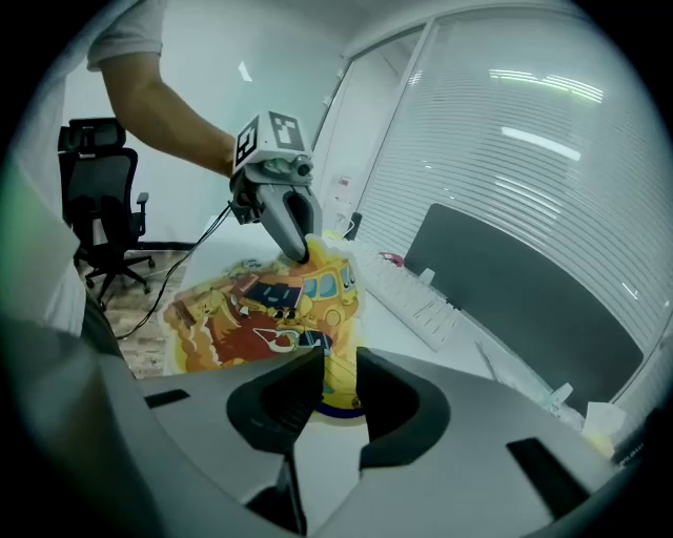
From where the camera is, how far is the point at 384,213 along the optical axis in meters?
0.660

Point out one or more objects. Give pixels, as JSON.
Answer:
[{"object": "office chair", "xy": [99, 200]}]

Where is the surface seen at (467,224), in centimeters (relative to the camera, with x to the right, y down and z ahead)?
(36.6, -12.7, 37.3)

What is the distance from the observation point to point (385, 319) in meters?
0.260

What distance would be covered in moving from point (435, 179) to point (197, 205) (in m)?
1.740

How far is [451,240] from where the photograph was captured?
1.347 ft

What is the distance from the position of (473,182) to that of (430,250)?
0.267m

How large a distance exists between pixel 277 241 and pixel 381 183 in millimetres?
663

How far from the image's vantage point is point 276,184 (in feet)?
0.588

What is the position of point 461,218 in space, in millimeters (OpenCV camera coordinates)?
(356, -148, 386)

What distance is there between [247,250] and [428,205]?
580mm

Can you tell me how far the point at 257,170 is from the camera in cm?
15.7

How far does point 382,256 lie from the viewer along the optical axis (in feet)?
1.442

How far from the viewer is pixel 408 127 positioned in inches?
20.98

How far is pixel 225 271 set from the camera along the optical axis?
9.00 inches

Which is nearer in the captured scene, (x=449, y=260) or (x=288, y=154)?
(x=288, y=154)

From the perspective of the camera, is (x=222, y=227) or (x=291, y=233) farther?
(x=222, y=227)

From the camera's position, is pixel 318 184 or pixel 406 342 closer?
pixel 406 342
